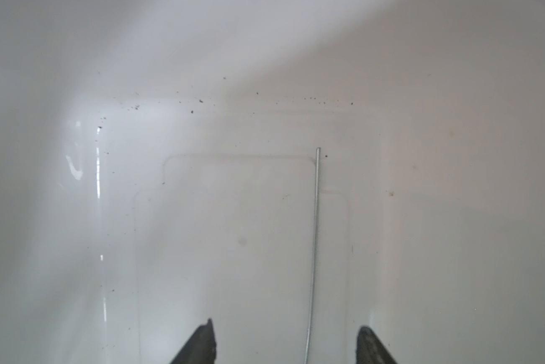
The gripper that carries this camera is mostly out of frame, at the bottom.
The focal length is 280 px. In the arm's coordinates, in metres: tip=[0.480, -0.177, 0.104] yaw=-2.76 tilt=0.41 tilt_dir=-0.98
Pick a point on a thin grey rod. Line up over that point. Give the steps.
Thin grey rod: pixel (316, 149)
Spot straight below the gripper: (294, 258)
Error right in the image ≈ 0.013 m
Error up in the image ≈ 0.065 m
Image right, in the arm's axes = (cos(yaw), sin(yaw)) = (cos(-2.76), sin(-2.76)) = (-0.928, -0.372)
Image up, in the arm's axes = (-sin(yaw), cos(yaw)) = (0.372, -0.928)
Move = error right × image right + error up × image up = 0.013 × (-0.928, -0.372) + 0.065 × (0.372, -0.928) = (0.012, -0.065) m
New position = tip + move = (0.480, -0.177) + (0.012, -0.065) = (0.492, -0.242) m
Distance to move = √(0.012² + (-0.065)²) = 0.066 m
Lined up before the move (within 0.02 m)? 0.066 ≥ 0.02, so no
